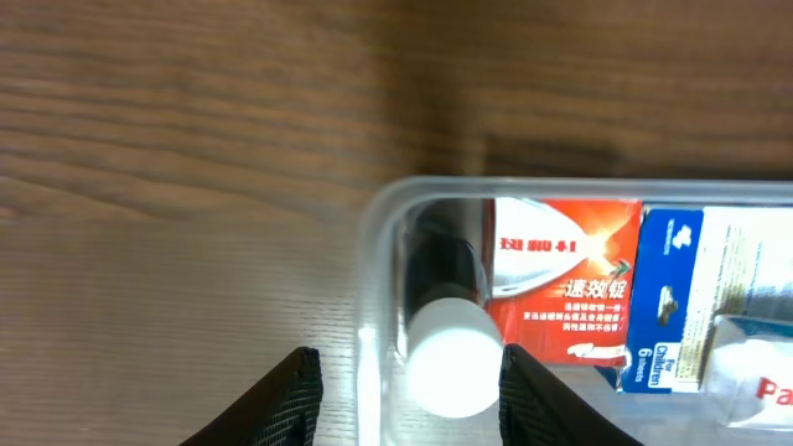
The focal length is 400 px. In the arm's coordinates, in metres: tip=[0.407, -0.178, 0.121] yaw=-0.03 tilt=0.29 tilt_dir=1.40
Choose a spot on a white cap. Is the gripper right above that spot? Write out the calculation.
White cap: at (455, 347)
Going straight down, the gripper lands at: (387, 245)
Error right in the picture ≈ 0.018 m
Error up in the picture ≈ -0.005 m
Picture right, in the arm's axes = (cos(yaw), sin(yaw)) = (cos(-0.03), sin(-0.03)) = (1.000, -0.030)
Picture up, in the arm's axes = (-sin(yaw), cos(yaw)) = (0.030, 1.000)
Move = error right * picture right + error up * picture up = 0.018 * (1.000, -0.030) + (-0.005) * (0.030, 1.000) = (0.018, -0.006) m
New position = tip + move = (0.407, -0.178) + (0.018, -0.006) = (0.425, -0.184) m
Distance to move = sqrt(0.018^2 + (-0.006)^2) = 0.019 m
Lined up (within 0.02 m)? 0.019 < 0.02, so yes
